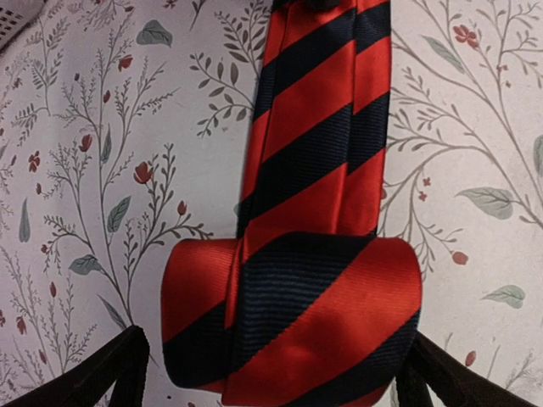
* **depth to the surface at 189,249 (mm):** 74
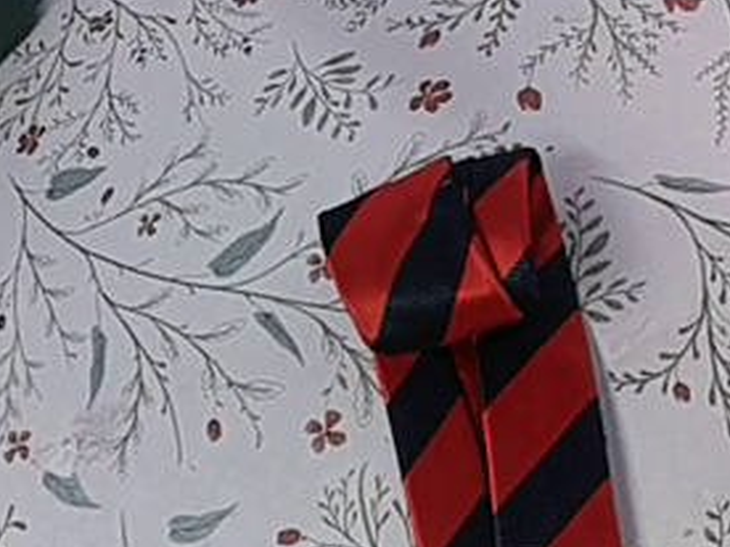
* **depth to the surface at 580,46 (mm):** 328
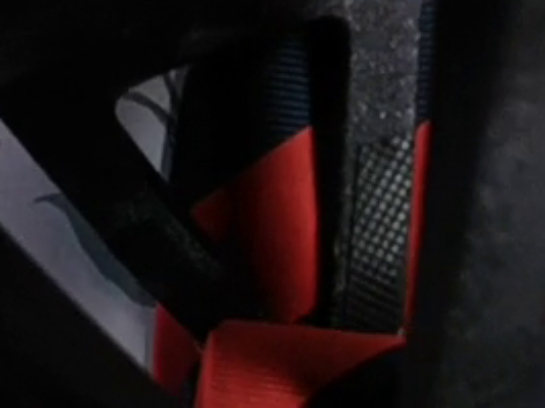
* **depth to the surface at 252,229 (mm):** 97
